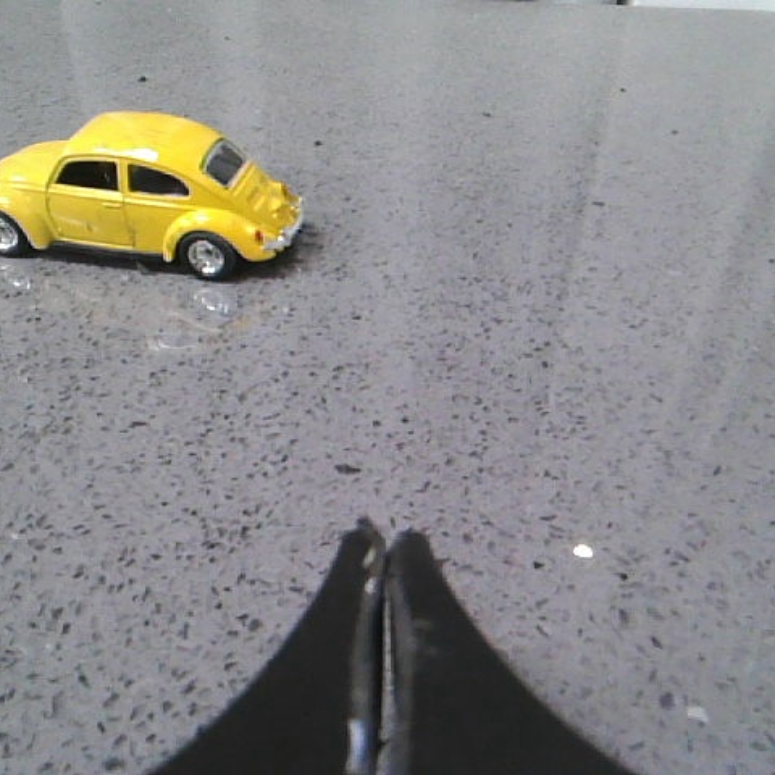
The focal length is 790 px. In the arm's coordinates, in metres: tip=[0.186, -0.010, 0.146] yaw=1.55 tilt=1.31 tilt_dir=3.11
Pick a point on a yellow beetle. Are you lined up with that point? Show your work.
Yellow beetle: pixel (157, 184)
Where the gripper would land if it went straight down: (386, 733)
Gap right in the picture ≈ -0.067 m
Gap up in the picture ≈ 0.159 m
Picture right, in the arm's axes = (cos(yaw), sin(yaw)) = (cos(1.55), sin(1.55)) = (0.021, 1.000)
Picture up, in the arm's axes = (-sin(yaw), cos(yaw)) = (-1.000, 0.021)
Move = gap right × picture right + gap up × picture up = -0.067 × (0.021, 1.000) + 0.159 × (-1.000, 0.021) = (-0.160, -0.064) m
New position = tip + move = (0.186, -0.010) + (-0.160, -0.064) = (0.026, -0.074) m
Length of the move = √((-0.160)² + (-0.064)²) = 0.172 m
Lined up (within 0.02 m)? 0.172 ≥ 0.02, so no
